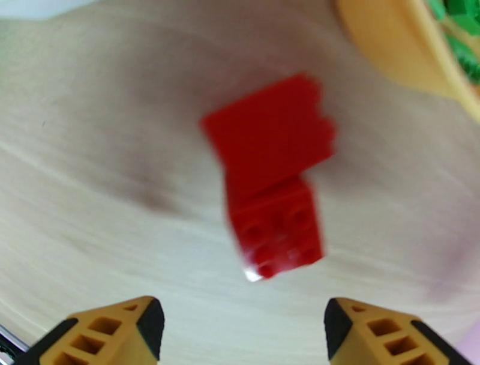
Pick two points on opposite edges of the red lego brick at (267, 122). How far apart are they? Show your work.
True span ~ 3.1 cm
Opposite edges: (255, 93), (292, 176)
Apparent span = sqrt((292 - 255)**2 + (176 - 93)**2) = 91 px
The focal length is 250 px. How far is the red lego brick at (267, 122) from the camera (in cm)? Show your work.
Depth = focal length * true span / apparent span = 250 * 3.1 / 91 = 8.5 cm
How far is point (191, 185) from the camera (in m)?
0.118
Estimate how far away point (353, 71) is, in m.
0.105
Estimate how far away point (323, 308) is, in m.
0.159
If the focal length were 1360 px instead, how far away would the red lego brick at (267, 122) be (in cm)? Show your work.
Depth = focal length * true span / apparent span = 1360 * 3.1 / 91 = 46.3 cm
